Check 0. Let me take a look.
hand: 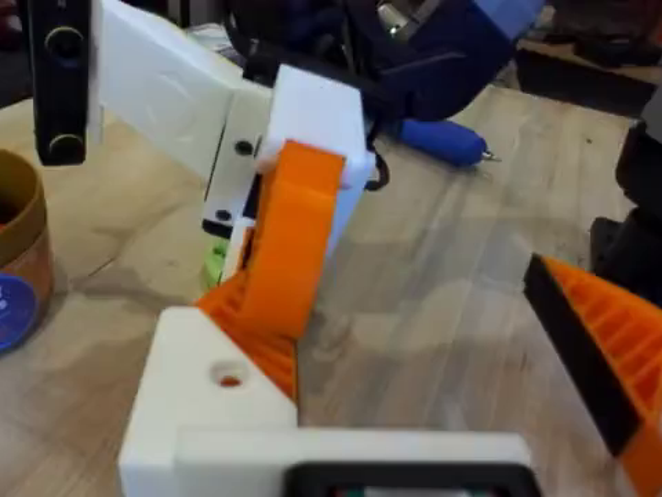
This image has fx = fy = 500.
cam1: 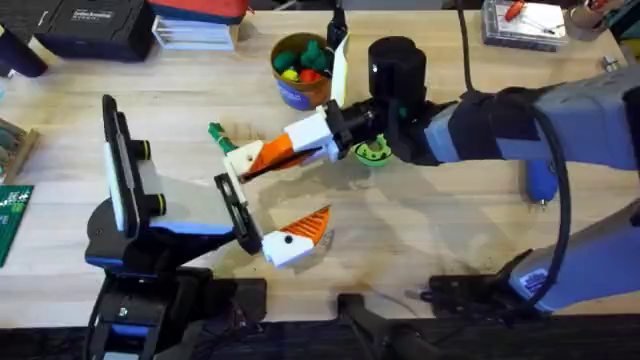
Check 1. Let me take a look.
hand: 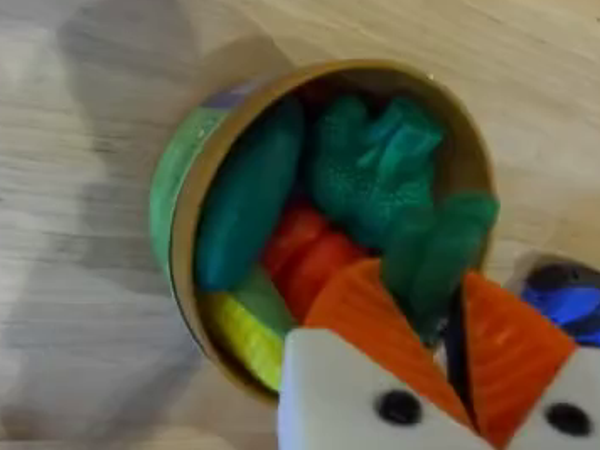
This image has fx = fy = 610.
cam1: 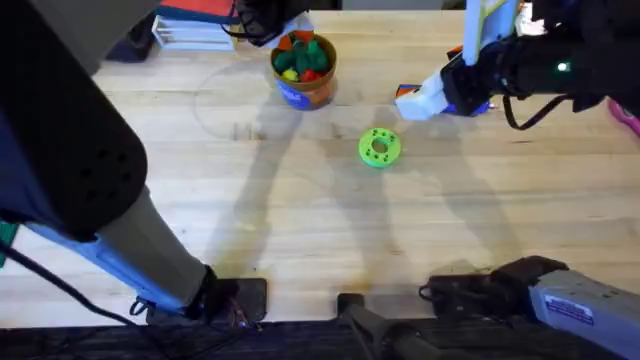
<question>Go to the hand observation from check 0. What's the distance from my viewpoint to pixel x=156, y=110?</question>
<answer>About 246 millimetres.</answer>
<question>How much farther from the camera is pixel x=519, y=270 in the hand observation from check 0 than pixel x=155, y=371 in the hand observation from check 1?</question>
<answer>173 millimetres.</answer>
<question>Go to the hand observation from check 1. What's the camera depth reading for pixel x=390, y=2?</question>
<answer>About 335 millimetres.</answer>
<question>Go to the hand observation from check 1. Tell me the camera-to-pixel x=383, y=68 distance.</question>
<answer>About 226 millimetres.</answer>
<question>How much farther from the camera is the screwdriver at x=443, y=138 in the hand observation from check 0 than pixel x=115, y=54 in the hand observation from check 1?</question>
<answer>355 millimetres.</answer>
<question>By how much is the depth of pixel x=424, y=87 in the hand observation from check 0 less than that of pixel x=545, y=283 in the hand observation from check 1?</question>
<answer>102 millimetres.</answer>
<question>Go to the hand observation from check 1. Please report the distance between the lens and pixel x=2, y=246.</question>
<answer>About 267 millimetres.</answer>
